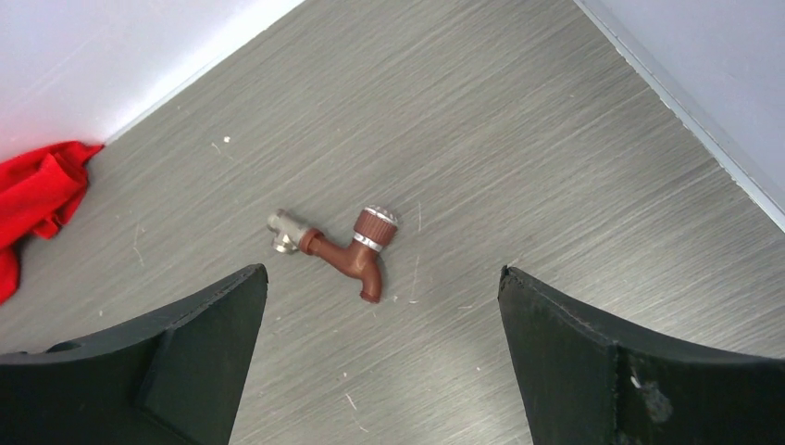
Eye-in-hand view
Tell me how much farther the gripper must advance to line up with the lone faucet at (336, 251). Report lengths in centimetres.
Something like 14.4 cm.

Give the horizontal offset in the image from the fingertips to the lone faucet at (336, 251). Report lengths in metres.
Maybe 0.045 m left.

